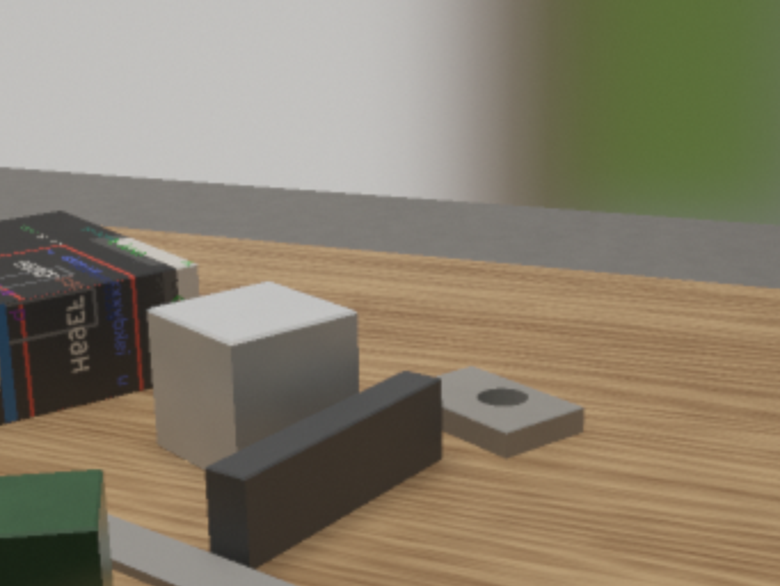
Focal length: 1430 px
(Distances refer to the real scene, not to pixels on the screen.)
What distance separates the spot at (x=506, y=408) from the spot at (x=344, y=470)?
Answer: 10.0 cm
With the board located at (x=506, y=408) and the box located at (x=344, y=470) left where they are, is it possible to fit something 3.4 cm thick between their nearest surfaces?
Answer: no
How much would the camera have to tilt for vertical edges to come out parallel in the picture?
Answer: 16°
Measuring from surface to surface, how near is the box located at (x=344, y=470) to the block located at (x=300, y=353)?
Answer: 1.4 cm
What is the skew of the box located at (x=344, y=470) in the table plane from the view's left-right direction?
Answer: 55°
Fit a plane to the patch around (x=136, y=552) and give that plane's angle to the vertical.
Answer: 89°
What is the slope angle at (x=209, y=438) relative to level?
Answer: 90°
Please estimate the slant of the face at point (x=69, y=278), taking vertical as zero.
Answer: 88°
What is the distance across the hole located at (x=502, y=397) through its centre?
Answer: 2.1 cm
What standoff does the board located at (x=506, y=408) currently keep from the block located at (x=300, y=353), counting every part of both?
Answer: 3.8 cm
